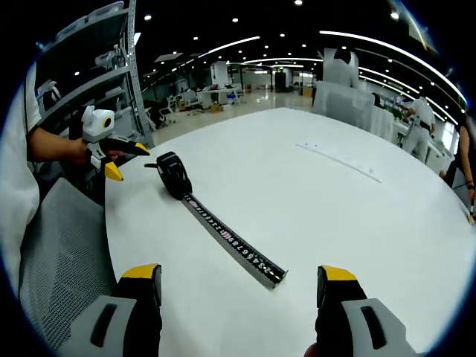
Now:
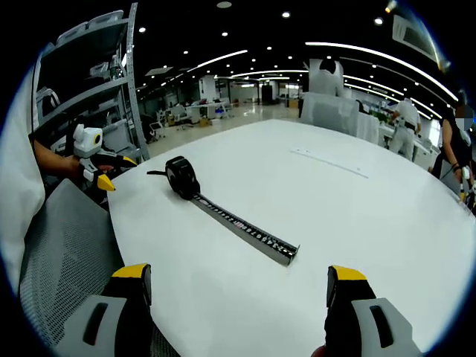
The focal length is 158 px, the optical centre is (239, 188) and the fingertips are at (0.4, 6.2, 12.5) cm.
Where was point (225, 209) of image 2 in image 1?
[214, 214]
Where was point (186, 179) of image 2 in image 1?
[175, 178]
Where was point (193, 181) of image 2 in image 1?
[184, 180]
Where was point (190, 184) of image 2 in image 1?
[181, 182]
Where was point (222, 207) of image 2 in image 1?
[210, 211]
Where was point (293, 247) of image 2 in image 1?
[281, 271]
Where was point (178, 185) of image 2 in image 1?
[168, 184]
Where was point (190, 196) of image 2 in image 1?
[180, 196]
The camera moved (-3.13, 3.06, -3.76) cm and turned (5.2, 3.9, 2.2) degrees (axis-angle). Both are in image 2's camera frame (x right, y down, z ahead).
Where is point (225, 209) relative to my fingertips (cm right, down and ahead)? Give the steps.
Match in image 1: (214, 214)
Lens distortion: small
Without the rotation = (214, 214) rotated by (-5.2, -3.9, -2.2) degrees = (204, 231)
Parallax in y = 231 - 209 = 22 px
Pixels from centre = 231 - 188 = 43 px
Depth = (focal length × move down - pixels from centre × move ahead) / parallax = (158 × 3.06 - 43 × (-3.76)) / 22 = (483.48 - (-161.68)) / 22 = 645.16 / 22 = 29.3 cm
Right of the camera = (x - centre x) × depth / focal length = (225 - 239) × 29.3 / 158 = -2.6 cm
Down from the camera = (y - centre y) × depth / focal length = (209 - 188) × 29.3 / 158 = 3.9 cm
Offset = (right, down, depth) - fingertips = (-2.6, 3.9, 29.3) - (0.4, 6.2, 12.5) = (-3.0, -2.3, 16.8) cm
Between the fingers? no
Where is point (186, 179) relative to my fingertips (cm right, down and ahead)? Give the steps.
Match in image 1: (175, 178)
Lens distortion: small
Without the rotation = (175, 178) rotated by (-5.2, -3.9, -2.2) degrees = (162, 195)
Parallax in x = 162 - 186 = -24 px
Pixels from centre = 162 - 239 = -77 px
Depth = (focal length × move right - pixels from centre × move ahead) / parallax = (158 × (-3.13) - (-77) × (-3.76)) / (-24) = (-494.54 - 289.52) / (-24) = -784.06 / (-24) = 32.7 cm
Right of the camera ≈ -11.6 cm
Down from the camera ≈ -1.9 cm
Offset = (right, down, depth) - fingertips = (-11.6, -1.9, 32.7) - (0.4, 6.2, 12.5) = (-12.0, -8.1, 20.2) cm
Between the fingers? no
